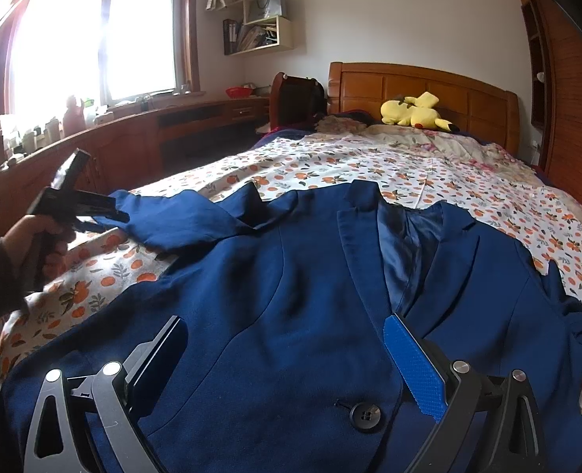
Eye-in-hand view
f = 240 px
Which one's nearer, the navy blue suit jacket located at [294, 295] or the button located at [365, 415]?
button
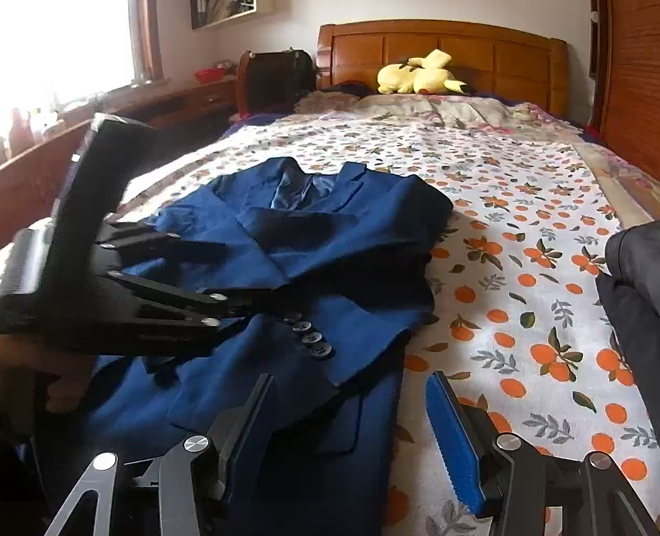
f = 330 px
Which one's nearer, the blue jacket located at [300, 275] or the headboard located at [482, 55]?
blue jacket
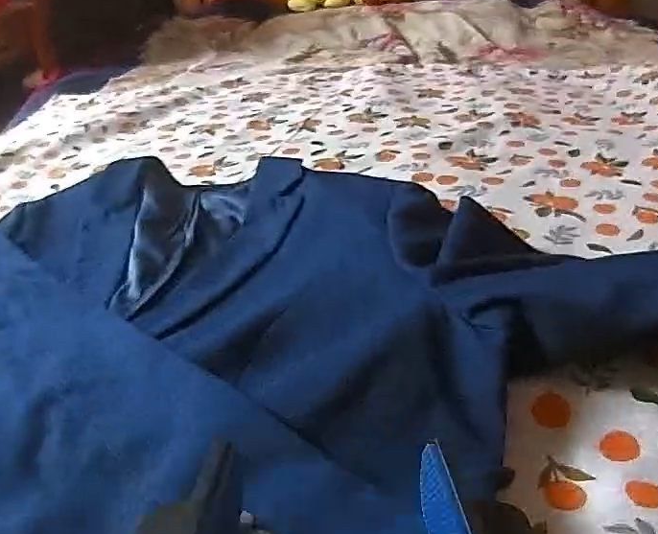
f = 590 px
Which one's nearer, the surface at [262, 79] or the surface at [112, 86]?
surface at [262, 79]
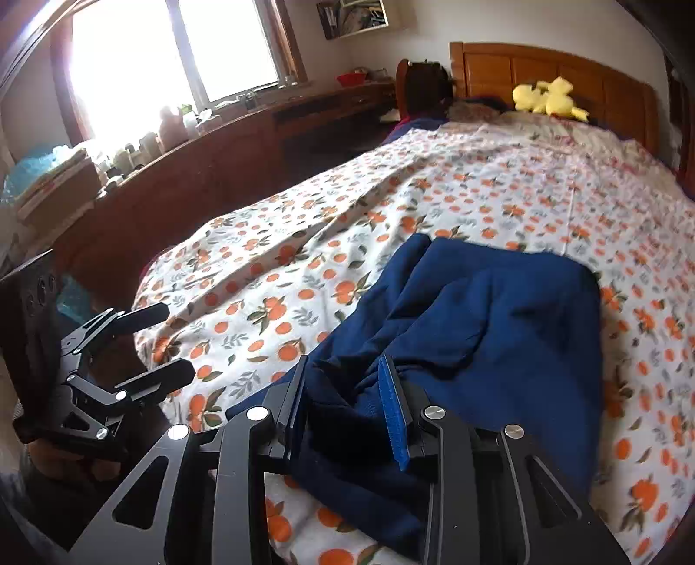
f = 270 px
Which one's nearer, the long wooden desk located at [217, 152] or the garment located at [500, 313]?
garment
